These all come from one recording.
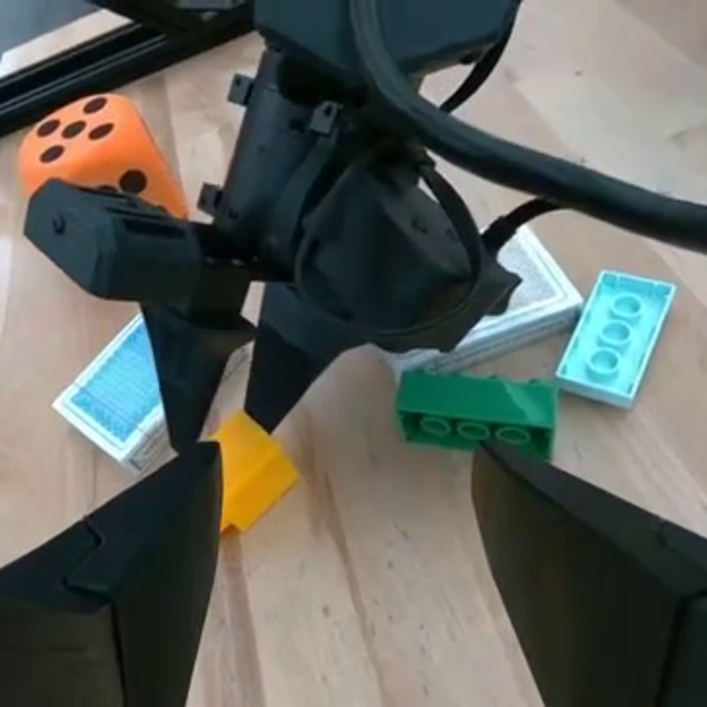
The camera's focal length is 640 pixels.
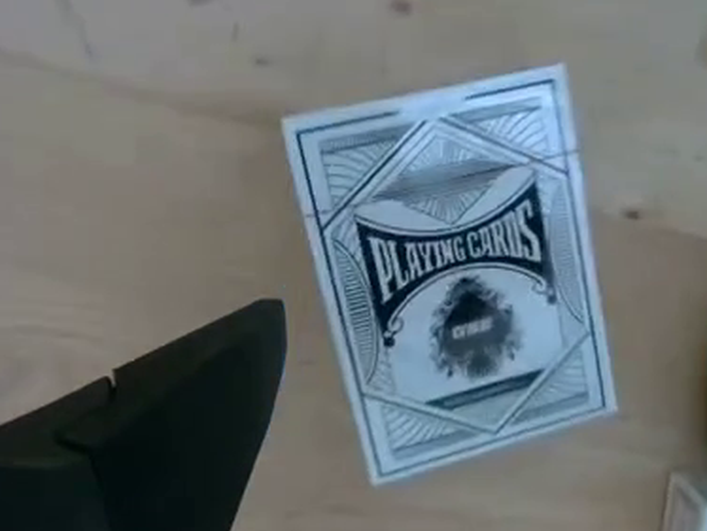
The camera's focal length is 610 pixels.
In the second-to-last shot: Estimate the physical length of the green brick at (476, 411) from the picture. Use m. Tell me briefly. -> close to 0.062 metres
